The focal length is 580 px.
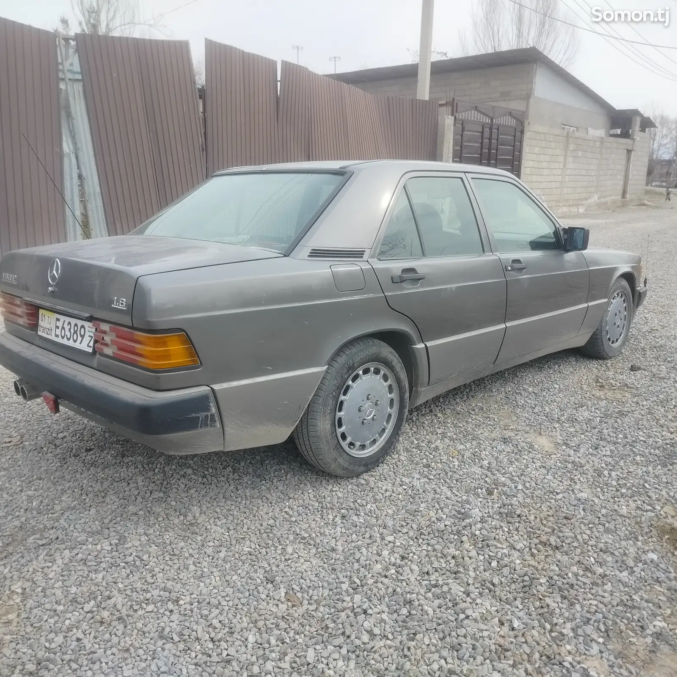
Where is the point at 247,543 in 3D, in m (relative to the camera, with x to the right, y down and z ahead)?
(-0.38, 0.86, 2.44)

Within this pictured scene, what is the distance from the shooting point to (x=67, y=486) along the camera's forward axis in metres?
2.84

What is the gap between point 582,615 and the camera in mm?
2029

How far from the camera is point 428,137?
13.5 meters

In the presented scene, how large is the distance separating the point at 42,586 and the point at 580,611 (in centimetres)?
196

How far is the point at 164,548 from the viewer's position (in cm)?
240

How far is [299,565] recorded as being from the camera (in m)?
2.30

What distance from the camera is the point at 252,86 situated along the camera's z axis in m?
8.64

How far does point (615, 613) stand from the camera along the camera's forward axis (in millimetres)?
2043

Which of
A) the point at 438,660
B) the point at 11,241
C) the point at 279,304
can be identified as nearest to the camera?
the point at 438,660

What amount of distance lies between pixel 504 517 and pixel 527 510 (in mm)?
130

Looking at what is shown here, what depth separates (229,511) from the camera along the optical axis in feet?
8.76

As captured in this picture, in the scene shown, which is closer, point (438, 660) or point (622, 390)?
point (438, 660)

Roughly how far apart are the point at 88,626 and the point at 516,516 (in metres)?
1.79

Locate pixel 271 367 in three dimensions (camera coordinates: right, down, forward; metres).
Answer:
(-0.28, 0.12, 2.46)

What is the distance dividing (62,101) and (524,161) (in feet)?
47.6

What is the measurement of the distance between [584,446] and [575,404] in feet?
2.16

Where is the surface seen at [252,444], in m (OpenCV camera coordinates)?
(-0.37, 0.46, 2.53)

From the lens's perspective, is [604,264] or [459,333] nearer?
[459,333]

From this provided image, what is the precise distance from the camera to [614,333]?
4.84m

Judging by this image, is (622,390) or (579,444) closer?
(579,444)

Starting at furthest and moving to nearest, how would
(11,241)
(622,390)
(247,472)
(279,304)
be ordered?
(11,241)
(622,390)
(247,472)
(279,304)

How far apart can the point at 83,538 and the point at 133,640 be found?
0.69 metres
